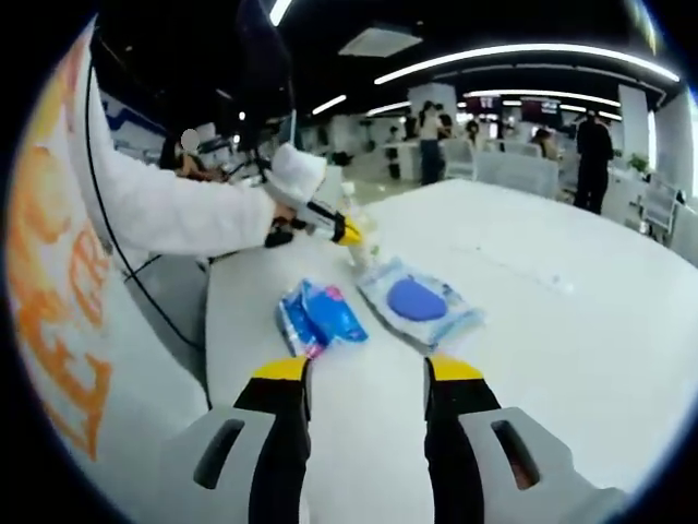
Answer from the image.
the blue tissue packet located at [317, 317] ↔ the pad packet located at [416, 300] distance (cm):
15.4
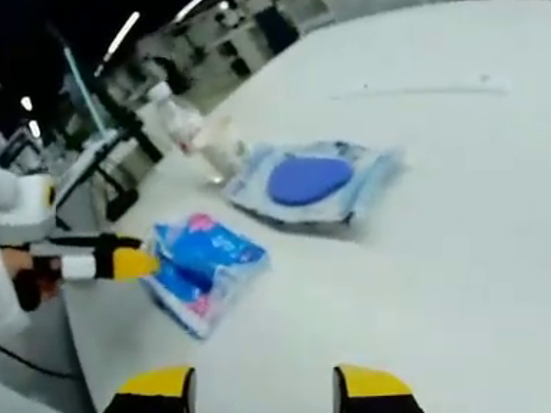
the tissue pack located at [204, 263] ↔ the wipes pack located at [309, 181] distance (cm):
13.8
